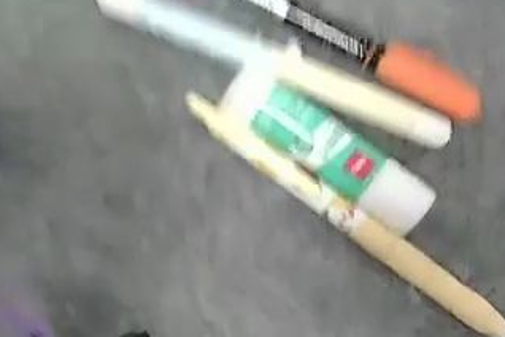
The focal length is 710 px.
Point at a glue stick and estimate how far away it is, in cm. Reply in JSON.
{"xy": [288, 120], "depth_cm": 25.3}
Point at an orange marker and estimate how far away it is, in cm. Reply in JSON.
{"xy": [402, 67], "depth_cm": 26.1}
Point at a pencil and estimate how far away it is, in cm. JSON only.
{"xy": [380, 242], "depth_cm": 25.0}
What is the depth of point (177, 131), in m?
0.26
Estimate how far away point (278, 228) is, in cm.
25.5
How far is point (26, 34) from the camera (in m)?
0.27
